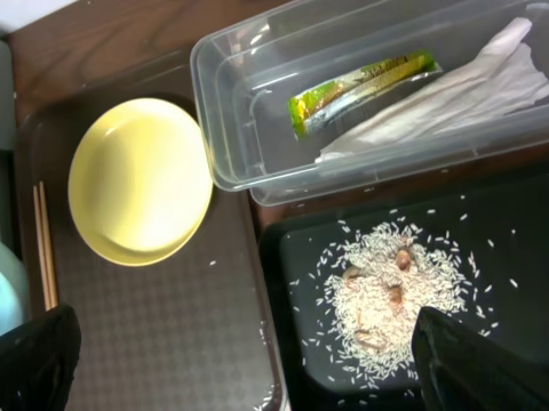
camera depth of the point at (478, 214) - 13.0 in
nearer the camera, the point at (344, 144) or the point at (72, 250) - The point at (344, 144)
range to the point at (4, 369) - 2.5 in
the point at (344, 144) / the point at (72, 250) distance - 13.3 in
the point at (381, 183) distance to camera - 13.9 in
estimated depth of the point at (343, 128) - 14.0 in
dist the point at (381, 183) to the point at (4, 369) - 12.9 in
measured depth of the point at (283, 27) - 12.5 in
